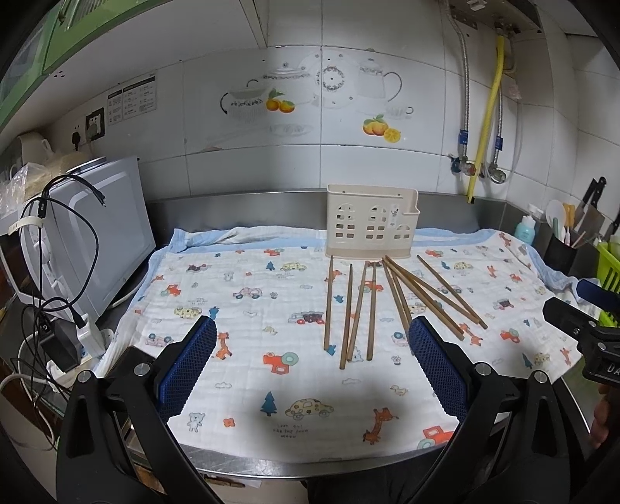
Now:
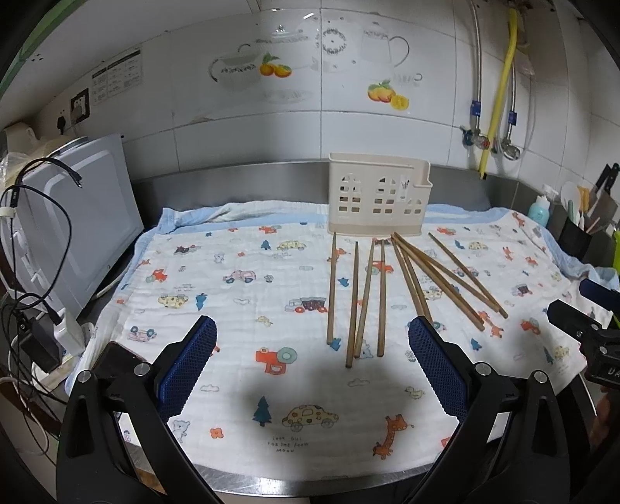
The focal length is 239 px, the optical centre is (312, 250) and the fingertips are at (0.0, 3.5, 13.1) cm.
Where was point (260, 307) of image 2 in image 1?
[267, 319]
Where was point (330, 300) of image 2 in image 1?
[327, 314]
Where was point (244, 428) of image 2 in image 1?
[253, 418]
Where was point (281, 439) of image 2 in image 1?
[284, 426]
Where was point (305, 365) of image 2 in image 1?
[305, 366]
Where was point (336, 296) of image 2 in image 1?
[332, 310]
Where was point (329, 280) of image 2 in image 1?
[327, 296]
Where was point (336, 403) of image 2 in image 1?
[332, 397]
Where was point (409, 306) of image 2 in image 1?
[395, 319]
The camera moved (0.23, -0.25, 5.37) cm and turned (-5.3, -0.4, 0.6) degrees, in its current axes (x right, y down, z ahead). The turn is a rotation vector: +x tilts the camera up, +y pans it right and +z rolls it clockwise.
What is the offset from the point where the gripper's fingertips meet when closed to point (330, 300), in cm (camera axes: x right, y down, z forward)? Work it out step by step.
Same point in image 1: (327, 314)
Lens distortion: small
With the camera's turn undone = (327, 314) rotated by (5.3, 0.4, -0.6) degrees = (329, 291)
Parallax in y = 291 - 300 = -9 px, too small to triangulate
Depth ≈ 31.1 cm
Right of the camera = (x - centre x) * depth / focal length = (330 - 312) * 31.1 / 239 = 2.3 cm
Down from the camera = (y - centre y) * depth / focal length = (300 - 250) * 31.1 / 239 = 6.5 cm
Offset = (right, down, depth) - fingertips = (2.3, 6.5, 31.1) - (0.0, 3.5, 13.1) = (2.3, 3.0, 18.0) cm
Between the fingers? no
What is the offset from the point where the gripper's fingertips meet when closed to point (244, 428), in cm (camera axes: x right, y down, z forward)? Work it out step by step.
Same point in image 1: (253, 418)
Lens distortion: too large to triangulate
Depth ≈ 16.9 cm
Right of the camera ≈ -6.3 cm
Down from the camera ≈ 16.5 cm
Offset = (right, down, depth) - fingertips = (-6.3, 16.5, 16.9) - (0.0, 3.5, 13.1) = (-6.3, 13.0, 3.8) cm
Between the fingers? no
